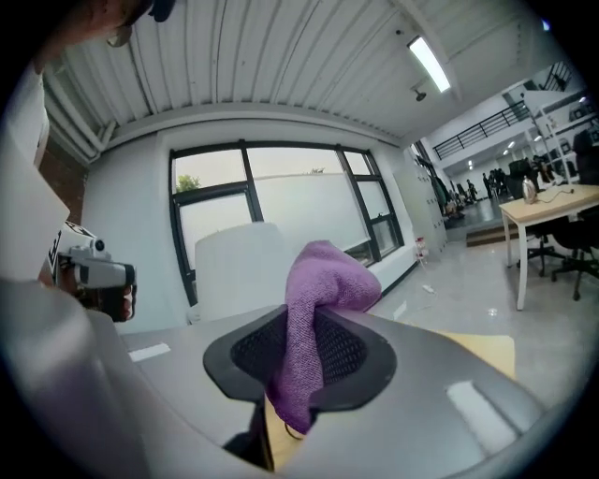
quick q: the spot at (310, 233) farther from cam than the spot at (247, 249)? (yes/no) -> Yes.
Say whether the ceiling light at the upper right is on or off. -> on
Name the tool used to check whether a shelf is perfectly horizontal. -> a spirit level
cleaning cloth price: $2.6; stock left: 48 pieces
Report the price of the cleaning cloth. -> $2.6
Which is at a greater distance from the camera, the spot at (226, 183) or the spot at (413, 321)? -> The spot at (226, 183).
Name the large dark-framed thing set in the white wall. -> a window
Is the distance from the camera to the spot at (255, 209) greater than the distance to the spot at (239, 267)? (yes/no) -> Yes.
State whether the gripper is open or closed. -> closed on something
